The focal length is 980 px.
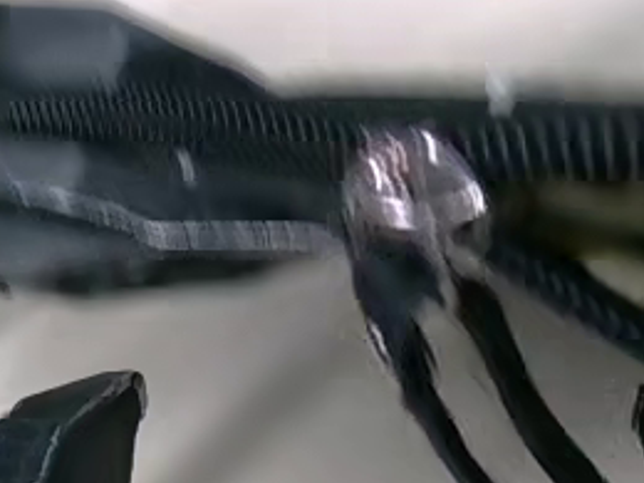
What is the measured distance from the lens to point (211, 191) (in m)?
0.112

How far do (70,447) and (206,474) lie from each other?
9.6 cm

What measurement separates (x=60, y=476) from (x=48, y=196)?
0.057 meters

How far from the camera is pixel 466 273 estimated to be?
0.093 metres

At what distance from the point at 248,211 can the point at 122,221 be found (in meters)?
0.018

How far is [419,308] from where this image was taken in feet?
0.302

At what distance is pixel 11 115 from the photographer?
13.0 centimetres

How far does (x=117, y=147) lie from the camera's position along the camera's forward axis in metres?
0.119

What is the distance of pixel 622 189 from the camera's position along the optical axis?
0.287 ft

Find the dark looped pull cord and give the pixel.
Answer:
(523,422)

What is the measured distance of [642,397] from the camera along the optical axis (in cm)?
10.5

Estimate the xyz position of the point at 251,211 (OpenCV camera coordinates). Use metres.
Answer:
(-0.008, -0.003, 0.110)

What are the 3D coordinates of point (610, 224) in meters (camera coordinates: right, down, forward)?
(0.027, -0.002, 0.090)

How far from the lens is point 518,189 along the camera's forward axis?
9.1cm
